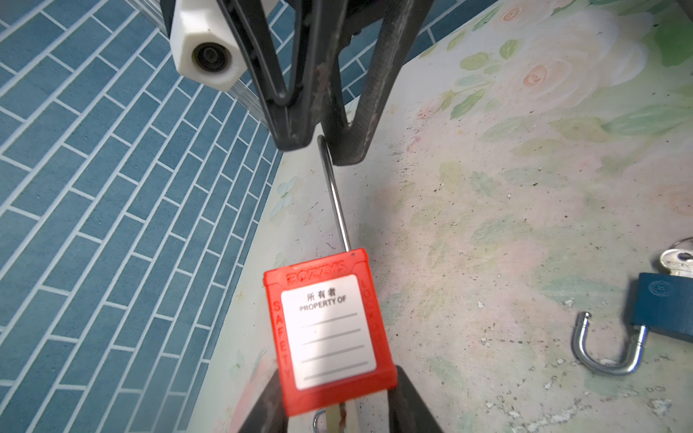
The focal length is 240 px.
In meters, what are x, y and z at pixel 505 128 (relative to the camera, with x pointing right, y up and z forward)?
(0.204, 0.123, 0.295)

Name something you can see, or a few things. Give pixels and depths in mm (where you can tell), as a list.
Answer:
- small metal ring (318,419)
- desk (488,225): 259 mm
- red padlock (330,333): 81 mm

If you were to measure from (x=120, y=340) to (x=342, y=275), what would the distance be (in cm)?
56.3

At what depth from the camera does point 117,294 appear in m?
0.452

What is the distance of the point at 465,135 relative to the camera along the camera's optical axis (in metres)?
0.329

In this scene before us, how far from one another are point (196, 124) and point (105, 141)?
0.612ft

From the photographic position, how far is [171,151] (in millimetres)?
554

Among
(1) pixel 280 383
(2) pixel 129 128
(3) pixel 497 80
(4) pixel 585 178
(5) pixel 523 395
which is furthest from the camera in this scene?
(2) pixel 129 128

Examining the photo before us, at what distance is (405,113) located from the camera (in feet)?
1.431

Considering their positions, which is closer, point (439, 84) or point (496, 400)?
point (496, 400)

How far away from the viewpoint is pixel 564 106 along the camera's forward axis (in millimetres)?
259

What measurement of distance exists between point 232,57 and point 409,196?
0.266 m

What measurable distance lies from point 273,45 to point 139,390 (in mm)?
610

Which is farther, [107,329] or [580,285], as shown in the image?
[107,329]

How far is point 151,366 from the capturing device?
0.474m

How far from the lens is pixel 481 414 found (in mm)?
199

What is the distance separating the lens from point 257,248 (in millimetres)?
600

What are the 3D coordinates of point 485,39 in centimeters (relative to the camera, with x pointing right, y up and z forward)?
(23.4, 29.1, 38.3)
